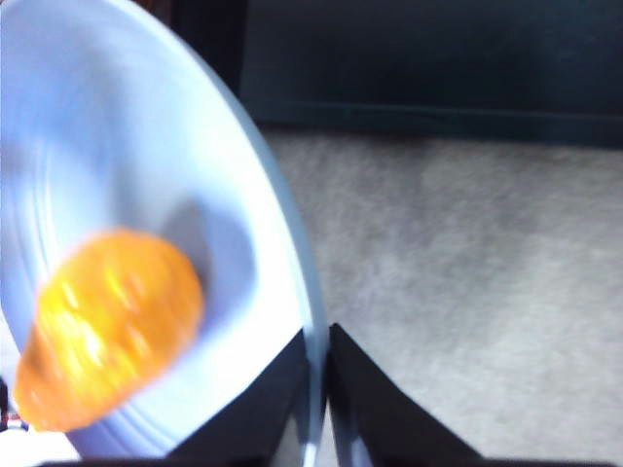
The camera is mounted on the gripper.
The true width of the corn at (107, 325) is 5 cm.
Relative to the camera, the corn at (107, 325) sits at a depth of 14 cm.
